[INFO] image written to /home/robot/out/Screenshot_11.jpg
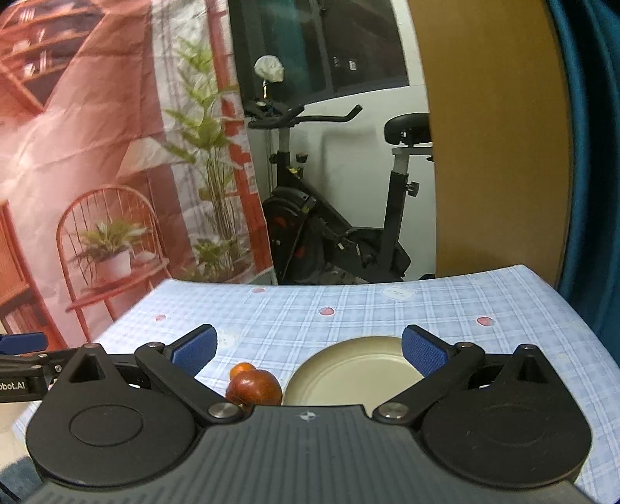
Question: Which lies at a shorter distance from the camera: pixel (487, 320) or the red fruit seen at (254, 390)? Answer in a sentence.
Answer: Of pixel (487, 320) and the red fruit seen at (254, 390), nearest the camera position is the red fruit seen at (254, 390).

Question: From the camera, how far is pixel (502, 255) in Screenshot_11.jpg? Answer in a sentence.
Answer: Looking through the camera, pixel (502, 255) in Screenshot_11.jpg is about 0.54 meters away.

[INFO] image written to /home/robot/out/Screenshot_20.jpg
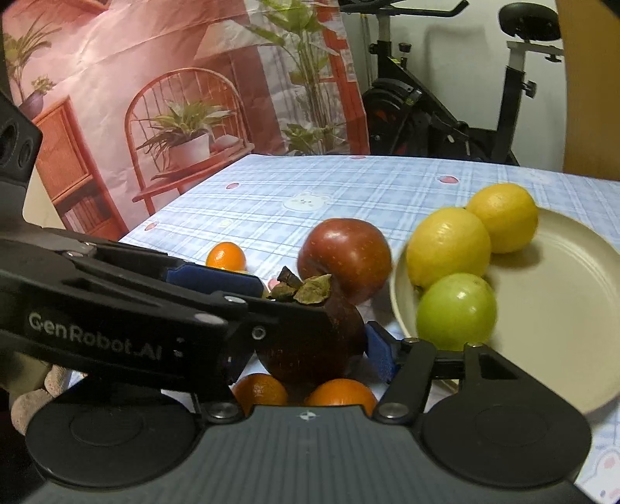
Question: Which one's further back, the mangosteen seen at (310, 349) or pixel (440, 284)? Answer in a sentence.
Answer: For the mangosteen seen at (310, 349) versus pixel (440, 284), the deeper object is pixel (440, 284).

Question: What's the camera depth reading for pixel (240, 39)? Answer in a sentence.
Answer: Pixel (240, 39) appears at a camera distance of 0.77 meters.

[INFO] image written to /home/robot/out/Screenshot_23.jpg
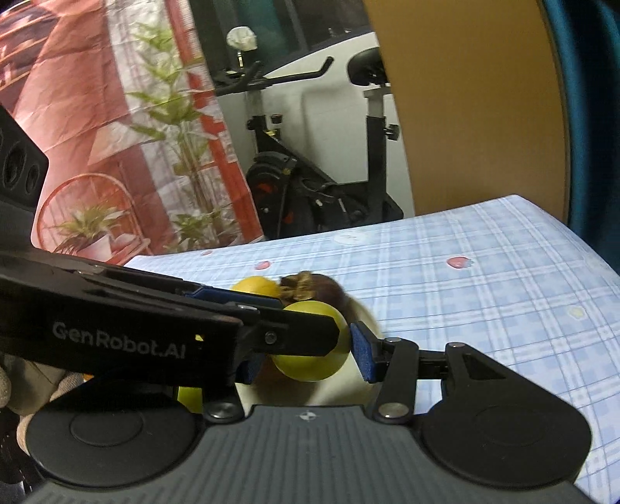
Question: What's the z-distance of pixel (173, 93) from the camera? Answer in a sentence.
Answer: The camera's distance to pixel (173, 93) comes out to 0.95 meters.

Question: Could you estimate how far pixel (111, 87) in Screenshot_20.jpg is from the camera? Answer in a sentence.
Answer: The distance from the camera to pixel (111, 87) in Screenshot_20.jpg is 0.64 meters.

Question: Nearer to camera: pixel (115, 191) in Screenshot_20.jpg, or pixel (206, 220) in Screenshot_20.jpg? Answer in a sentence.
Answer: Out of pixel (115, 191) in Screenshot_20.jpg and pixel (206, 220) in Screenshot_20.jpg, closest to the camera is pixel (206, 220) in Screenshot_20.jpg.

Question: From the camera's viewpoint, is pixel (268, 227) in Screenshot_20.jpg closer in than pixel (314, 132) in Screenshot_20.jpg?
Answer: yes

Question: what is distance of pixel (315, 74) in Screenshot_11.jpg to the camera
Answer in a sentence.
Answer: In camera coordinates, pixel (315, 74) in Screenshot_11.jpg has a depth of 1.47 meters.

